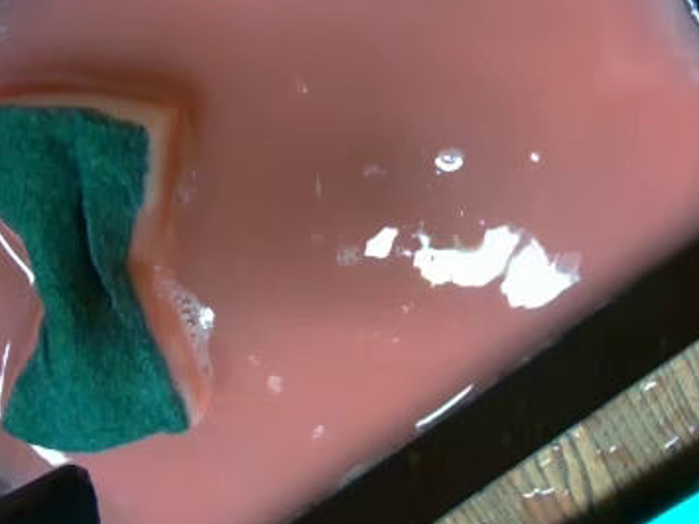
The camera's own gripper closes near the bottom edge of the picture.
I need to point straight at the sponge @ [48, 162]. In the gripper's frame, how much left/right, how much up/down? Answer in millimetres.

73 to the left / 35 up

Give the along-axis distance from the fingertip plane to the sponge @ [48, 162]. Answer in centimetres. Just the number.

6

